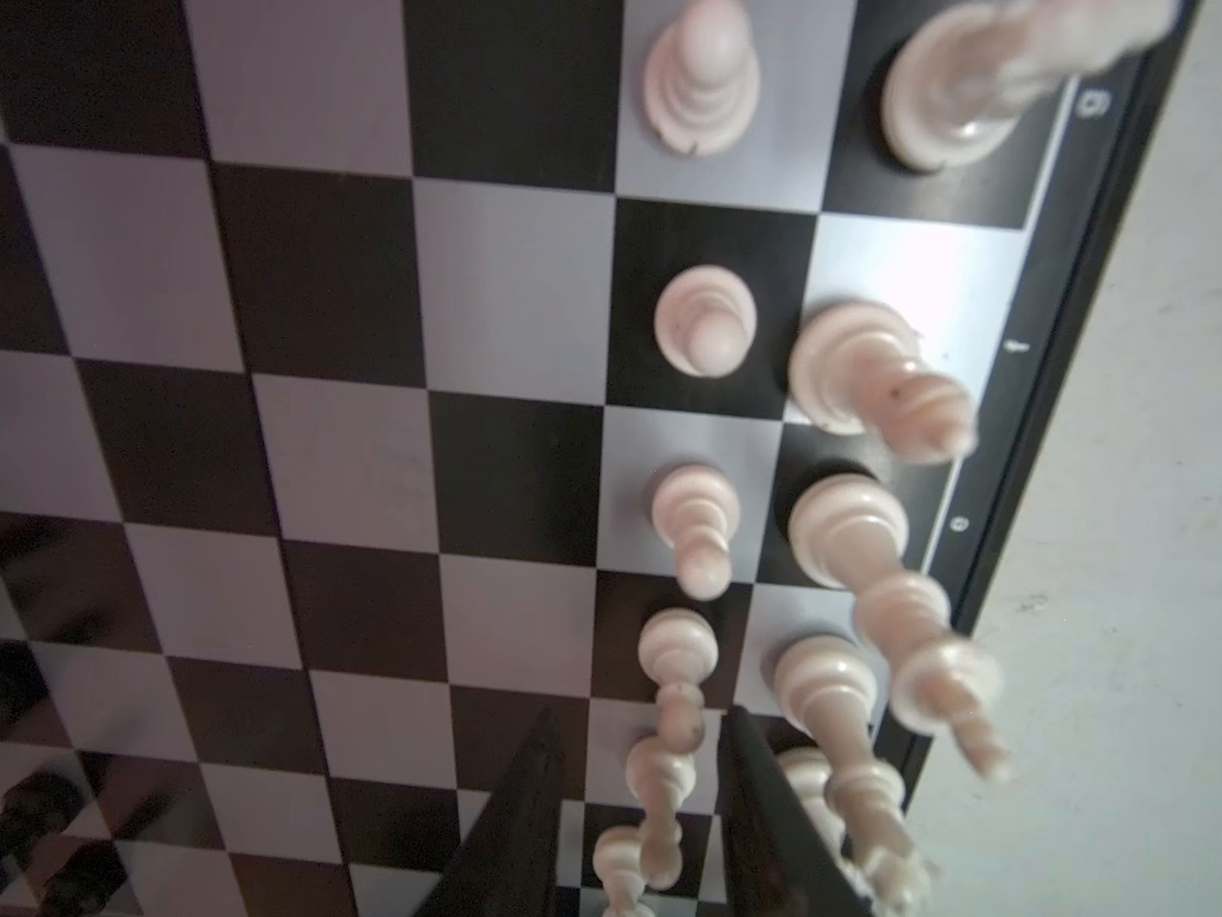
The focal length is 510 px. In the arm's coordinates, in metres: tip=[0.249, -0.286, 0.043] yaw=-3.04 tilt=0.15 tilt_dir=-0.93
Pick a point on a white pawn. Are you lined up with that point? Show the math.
White pawn: pixel (664, 774)
Going straight down, the gripper lands at: (637, 674)
Error right in the picture ~ 0.006 m
Error up in the picture ~ -0.022 m
Picture right, in the arm's axes = (cos(yaw), sin(yaw)) = (cos(-3.04), sin(-3.04)) = (-0.995, -0.101)
Picture up, in the arm's axes = (-sin(yaw), cos(yaw)) = (0.101, -0.995)
Move = error right * picture right + error up * picture up = 0.006 * (-0.995, -0.101) + (-0.022) * (0.101, -0.995) = (-0.008, 0.021) m
New position = tip + move = (0.249, -0.286) + (-0.008, 0.021) = (0.241, -0.265) m
Length of the move = sqrt((-0.008)**2 + 0.021**2) = 0.022 m
Lined up (within 0.02 m)? 0.022 >= 0.02, so no
